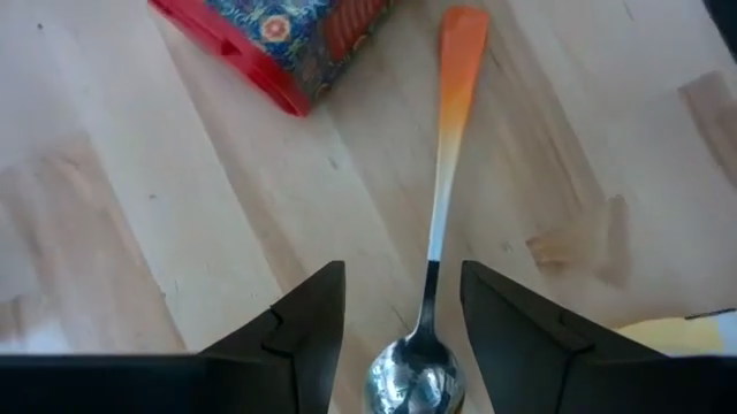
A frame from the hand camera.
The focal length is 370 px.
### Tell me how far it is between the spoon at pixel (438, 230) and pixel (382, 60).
7 cm

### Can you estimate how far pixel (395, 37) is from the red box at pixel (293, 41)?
6 cm

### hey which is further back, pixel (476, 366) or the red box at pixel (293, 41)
pixel (476, 366)

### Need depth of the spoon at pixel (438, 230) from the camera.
13 cm

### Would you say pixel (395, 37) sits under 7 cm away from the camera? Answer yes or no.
no

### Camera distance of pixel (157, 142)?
14 cm

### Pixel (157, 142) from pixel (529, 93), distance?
14 cm

